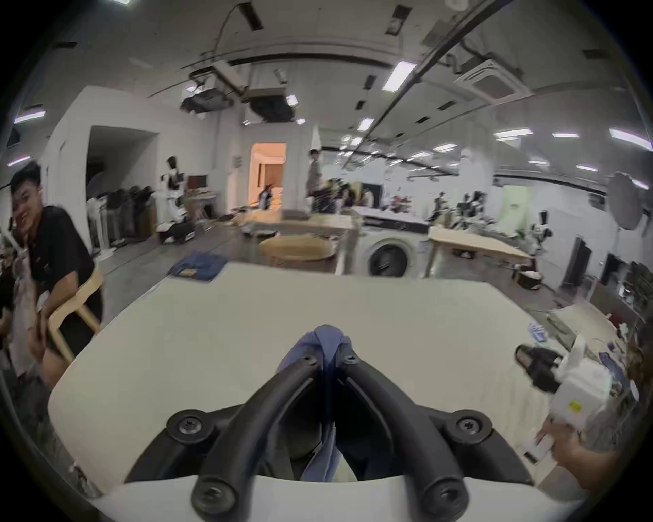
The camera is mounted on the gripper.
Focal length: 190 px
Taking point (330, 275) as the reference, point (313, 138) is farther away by 4.4 m.
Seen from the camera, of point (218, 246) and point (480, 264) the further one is point (480, 264).
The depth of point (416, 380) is 0.4 m.
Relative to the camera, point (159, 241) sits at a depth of 2.7 m.
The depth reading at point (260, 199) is 3.2 m.
